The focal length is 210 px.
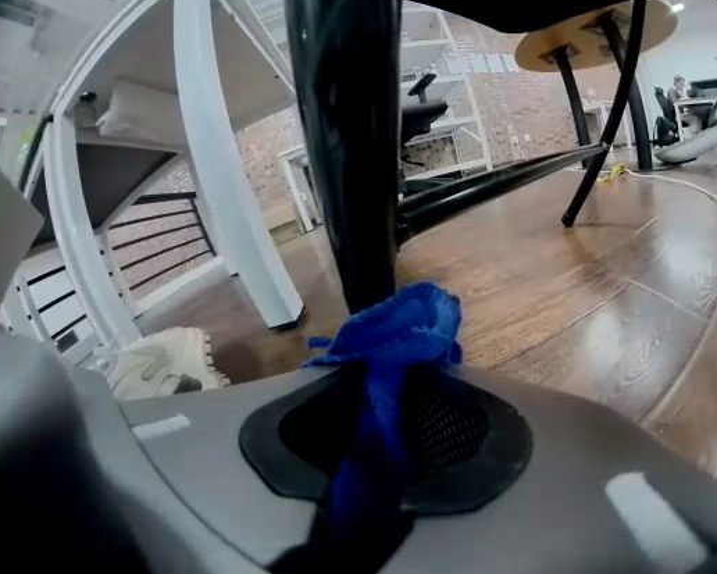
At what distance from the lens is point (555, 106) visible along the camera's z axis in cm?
154.6

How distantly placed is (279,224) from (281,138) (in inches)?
48.37

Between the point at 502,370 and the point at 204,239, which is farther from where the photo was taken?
the point at 204,239

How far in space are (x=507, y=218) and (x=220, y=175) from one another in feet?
1.993

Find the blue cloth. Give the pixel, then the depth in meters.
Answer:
[392,337], 0.104 meters

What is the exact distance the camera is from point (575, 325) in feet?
0.440

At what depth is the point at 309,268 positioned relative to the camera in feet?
2.110

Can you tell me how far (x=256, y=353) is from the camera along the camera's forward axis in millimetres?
309

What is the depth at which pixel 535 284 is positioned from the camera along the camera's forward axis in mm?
205

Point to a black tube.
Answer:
(345, 114)

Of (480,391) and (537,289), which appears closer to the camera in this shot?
(480,391)

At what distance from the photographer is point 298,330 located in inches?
13.06

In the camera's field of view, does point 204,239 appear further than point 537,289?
Yes

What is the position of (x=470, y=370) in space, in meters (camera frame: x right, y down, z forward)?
(0.049, 0.039, 0.084)

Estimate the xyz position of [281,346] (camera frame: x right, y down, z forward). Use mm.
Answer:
(-112, 88, 302)

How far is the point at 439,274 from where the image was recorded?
0.324 m

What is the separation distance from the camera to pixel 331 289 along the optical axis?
43.1cm

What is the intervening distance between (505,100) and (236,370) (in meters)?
3.519

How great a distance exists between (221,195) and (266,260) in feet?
0.364
